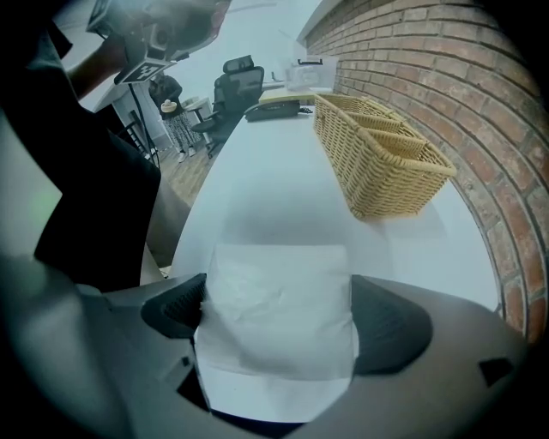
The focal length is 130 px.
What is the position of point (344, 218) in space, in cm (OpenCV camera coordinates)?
(8.9, 0.2, 15.9)

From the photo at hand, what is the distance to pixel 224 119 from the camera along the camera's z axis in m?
1.293

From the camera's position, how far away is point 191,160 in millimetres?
1827

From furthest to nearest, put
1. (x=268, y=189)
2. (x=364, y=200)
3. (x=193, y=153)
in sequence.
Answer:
(x=193, y=153) > (x=268, y=189) > (x=364, y=200)

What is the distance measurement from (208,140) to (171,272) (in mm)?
2534

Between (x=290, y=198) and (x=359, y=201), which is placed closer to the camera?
(x=359, y=201)

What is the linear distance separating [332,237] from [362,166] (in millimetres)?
87

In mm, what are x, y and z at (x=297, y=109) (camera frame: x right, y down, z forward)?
(69, -359, 358)

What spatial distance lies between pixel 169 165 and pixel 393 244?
9.634 ft

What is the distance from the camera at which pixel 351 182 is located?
5.96 inches

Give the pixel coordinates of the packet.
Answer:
(274, 284)

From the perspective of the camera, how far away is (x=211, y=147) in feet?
6.012

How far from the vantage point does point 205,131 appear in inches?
52.65

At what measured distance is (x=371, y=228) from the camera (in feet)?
0.476

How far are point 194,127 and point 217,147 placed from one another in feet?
1.754

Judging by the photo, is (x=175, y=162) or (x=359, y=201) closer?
(x=359, y=201)

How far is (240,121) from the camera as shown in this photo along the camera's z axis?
0.416 m

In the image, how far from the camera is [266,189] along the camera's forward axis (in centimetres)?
20.1
